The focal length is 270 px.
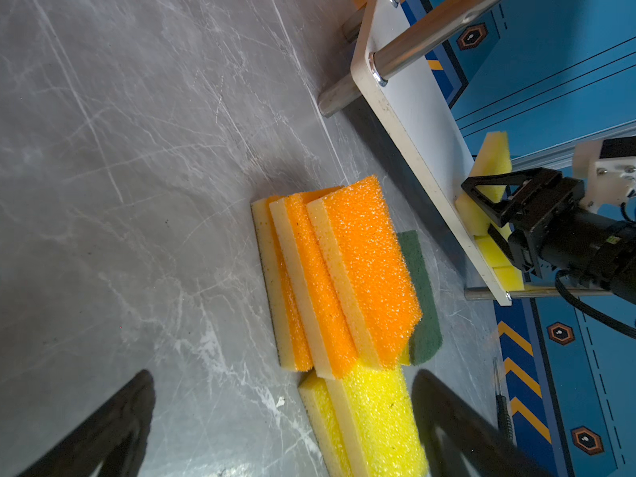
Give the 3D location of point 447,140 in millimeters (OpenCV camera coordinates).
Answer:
(184, -134, 413)

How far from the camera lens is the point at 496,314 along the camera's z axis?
78.8cm

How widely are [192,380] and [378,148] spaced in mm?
346

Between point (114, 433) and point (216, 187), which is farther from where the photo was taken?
point (216, 187)

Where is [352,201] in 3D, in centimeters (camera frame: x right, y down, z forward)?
(2.2, -2.3, 18.4)

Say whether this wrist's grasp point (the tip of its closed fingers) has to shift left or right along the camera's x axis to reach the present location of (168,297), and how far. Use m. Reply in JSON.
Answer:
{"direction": "left", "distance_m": 0.071}

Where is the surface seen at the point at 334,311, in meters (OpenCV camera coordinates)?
(0.010, 0.046, 0.183)

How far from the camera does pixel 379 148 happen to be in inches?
15.26

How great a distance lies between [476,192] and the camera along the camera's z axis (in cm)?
35.3

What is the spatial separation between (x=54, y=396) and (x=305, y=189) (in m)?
0.206

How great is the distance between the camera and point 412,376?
34.2 centimetres

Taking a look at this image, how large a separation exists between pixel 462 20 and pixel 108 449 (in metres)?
0.299

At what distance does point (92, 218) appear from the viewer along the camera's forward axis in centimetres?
11.9

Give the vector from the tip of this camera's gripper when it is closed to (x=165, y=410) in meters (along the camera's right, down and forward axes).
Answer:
(-0.066, 0.034, 0.038)

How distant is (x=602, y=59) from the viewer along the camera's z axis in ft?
1.834

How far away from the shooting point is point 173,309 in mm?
142

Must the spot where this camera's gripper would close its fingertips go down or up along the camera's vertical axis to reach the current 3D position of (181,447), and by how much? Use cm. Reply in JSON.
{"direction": "down", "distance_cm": 5.3}

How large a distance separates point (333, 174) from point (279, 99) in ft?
0.290

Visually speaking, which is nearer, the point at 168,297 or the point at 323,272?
the point at 168,297

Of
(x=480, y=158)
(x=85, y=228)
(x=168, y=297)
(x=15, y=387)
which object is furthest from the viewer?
(x=480, y=158)

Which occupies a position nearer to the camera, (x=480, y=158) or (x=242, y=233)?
(x=242, y=233)

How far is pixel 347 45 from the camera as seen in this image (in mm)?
375

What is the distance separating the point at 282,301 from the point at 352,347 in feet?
0.184

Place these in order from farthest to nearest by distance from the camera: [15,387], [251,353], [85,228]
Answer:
[251,353], [85,228], [15,387]

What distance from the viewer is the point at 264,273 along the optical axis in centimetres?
19.5

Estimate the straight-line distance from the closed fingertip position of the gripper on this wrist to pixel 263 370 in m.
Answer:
0.097

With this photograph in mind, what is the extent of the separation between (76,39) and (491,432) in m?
0.230
